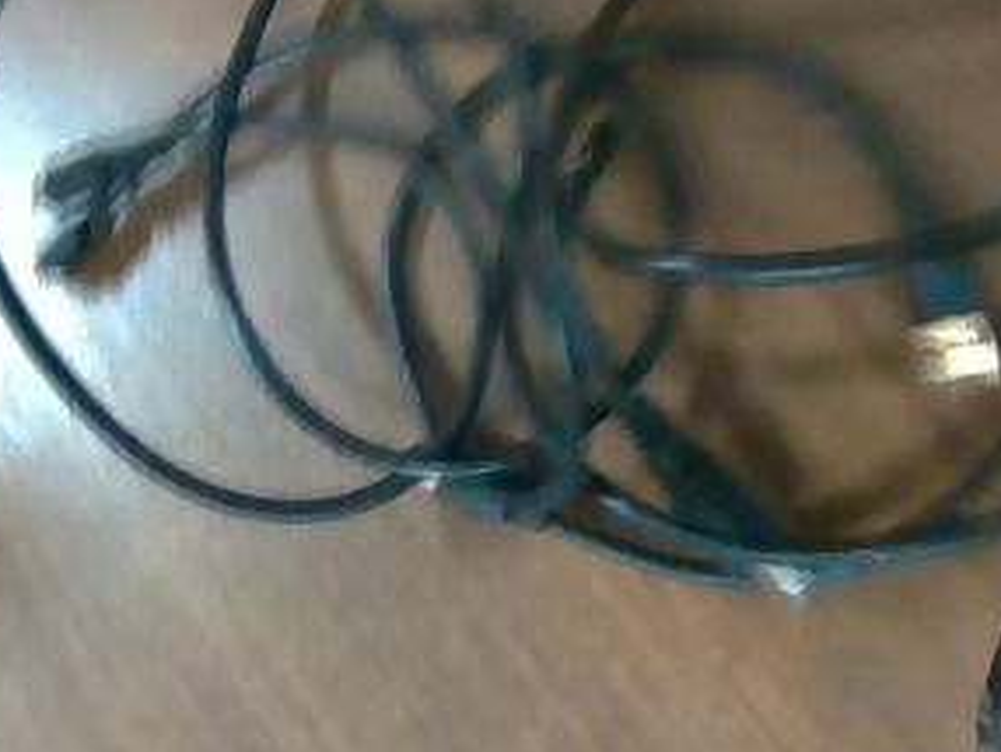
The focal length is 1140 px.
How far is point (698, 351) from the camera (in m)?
0.269
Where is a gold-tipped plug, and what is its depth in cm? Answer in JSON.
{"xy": [953, 344], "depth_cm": 24.7}
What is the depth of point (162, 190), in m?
0.336
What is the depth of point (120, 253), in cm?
33.9
